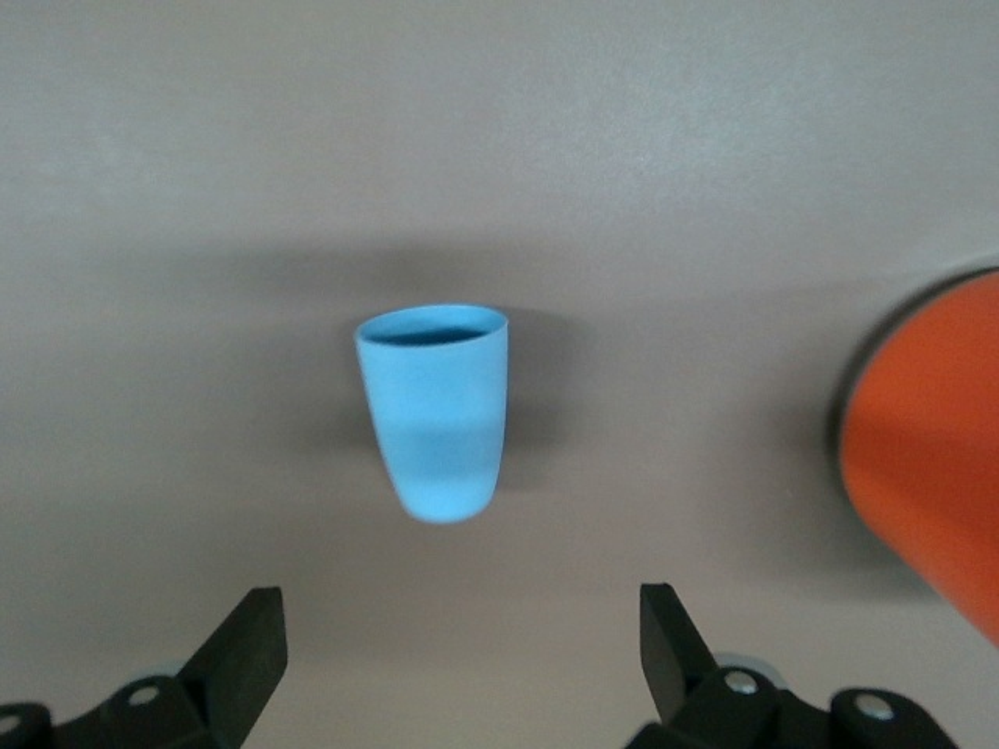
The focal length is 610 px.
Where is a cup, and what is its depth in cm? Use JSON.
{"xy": [431, 359], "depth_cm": 27.4}
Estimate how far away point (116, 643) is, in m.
0.418
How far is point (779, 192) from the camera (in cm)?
31.0
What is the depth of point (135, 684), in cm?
10.5
